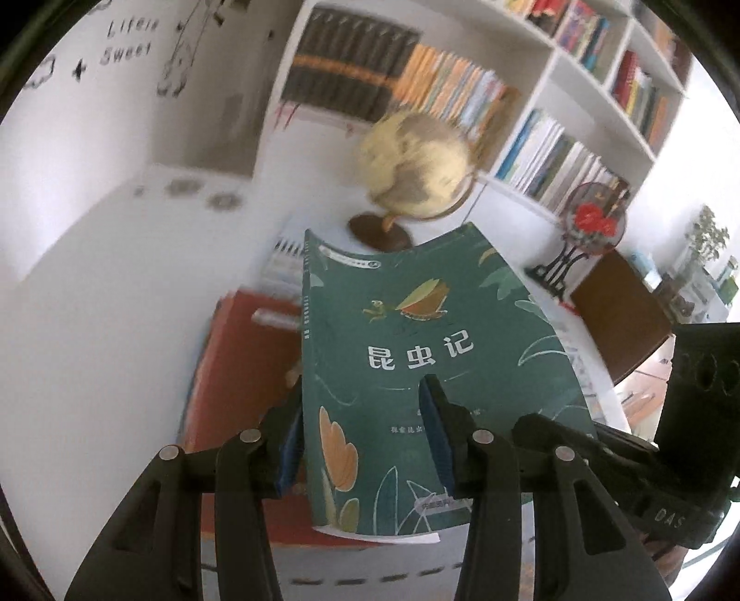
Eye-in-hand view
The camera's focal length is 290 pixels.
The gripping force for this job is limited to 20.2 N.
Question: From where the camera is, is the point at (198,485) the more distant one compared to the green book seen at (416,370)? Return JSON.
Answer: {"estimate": false}

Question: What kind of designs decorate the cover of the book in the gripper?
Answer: The cover has leaf and plant shapes in orange, green and white outline, along with an insect-like figure near the top.

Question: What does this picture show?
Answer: A black gripper holds a green book with Chinese characters on its cover above a white desk, with a globe and bookshelves behind it.

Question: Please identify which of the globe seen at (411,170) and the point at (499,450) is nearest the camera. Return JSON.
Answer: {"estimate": "point at (499,450)"}

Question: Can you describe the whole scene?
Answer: A wide-angle view looks past black gripper fingers holding a green book over a white surface, where a red book-like item also lies. Behind them are a tan globe on a brown base, a round item with red flower shapes on a black stand, and white shelves full of books. Black lettering and drawings decorate the white wall at the upper left, and a plant stands at the far right.

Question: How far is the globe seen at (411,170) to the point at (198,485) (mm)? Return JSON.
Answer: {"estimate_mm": 426}

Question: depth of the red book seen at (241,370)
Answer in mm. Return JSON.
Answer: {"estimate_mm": 206}

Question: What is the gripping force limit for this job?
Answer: The gripping force limit is 20.2 N.

